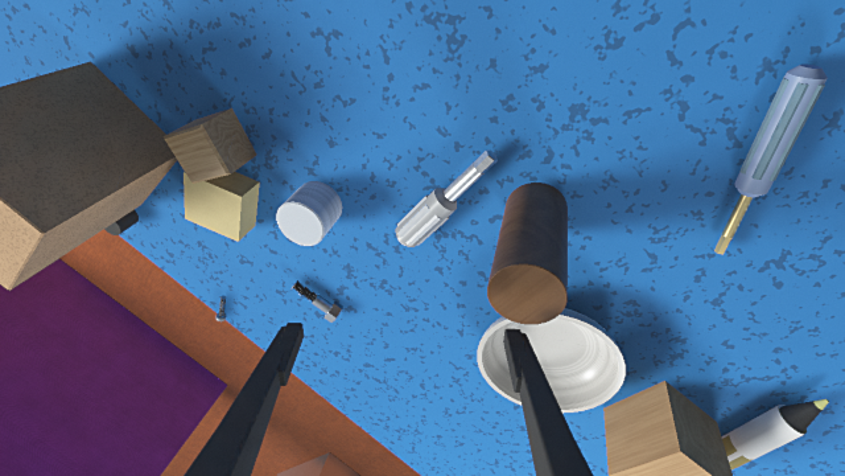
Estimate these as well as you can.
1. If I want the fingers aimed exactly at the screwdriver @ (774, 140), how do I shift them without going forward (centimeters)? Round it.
15 centimeters right, 7 centimeters up
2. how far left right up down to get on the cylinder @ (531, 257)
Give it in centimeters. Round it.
5 centimeters right, 3 centimeters up
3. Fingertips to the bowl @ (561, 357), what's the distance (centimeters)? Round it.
15 centimeters
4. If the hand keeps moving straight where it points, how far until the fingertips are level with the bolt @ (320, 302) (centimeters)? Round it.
11 centimeters
